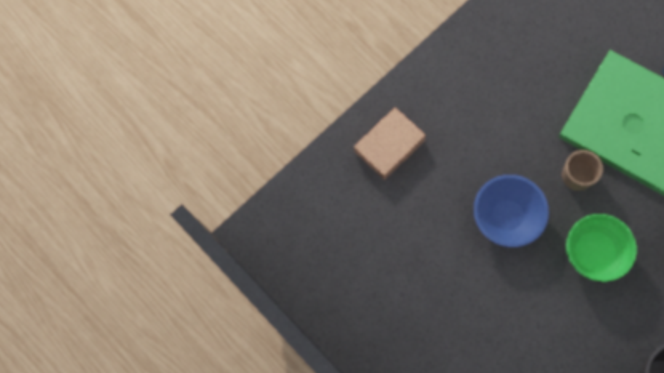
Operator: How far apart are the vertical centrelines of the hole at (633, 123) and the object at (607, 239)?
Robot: 0.189 m
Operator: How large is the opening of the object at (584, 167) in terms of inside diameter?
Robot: 0.043 m
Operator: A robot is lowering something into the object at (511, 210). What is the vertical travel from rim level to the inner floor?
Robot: 0.027 m
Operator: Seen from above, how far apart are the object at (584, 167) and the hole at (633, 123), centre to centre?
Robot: 0.105 m
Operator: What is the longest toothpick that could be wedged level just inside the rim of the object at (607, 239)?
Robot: 0.085 m
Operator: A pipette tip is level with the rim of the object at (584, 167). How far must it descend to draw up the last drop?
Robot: 0.031 m
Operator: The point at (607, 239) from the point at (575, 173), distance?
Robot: 0.099 m
